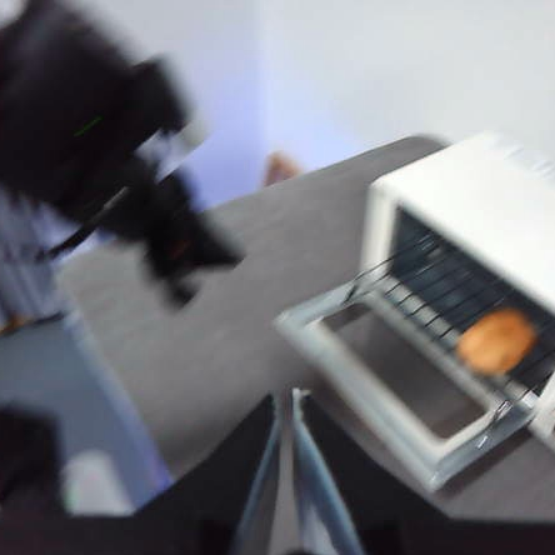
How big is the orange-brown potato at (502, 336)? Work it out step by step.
Physical size ≈ 8.3 cm
Edge pixels: (471, 368), (524, 315)
Apparent size = √((524 - 471)² + (368 - 315)²) = 75 px
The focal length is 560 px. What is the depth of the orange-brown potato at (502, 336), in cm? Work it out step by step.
Distance from the camera = focal length · physical size / apparent size = 560 · 8.3 / 75 = 62.0 cm
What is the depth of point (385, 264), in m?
0.784
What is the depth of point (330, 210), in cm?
97.3
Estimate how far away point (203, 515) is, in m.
0.077
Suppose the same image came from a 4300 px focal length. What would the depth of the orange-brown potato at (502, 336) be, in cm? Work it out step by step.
Distance from the camera = focal length · physical size / apparent size = 4300 · 8.3 / 75 = 475.9 cm
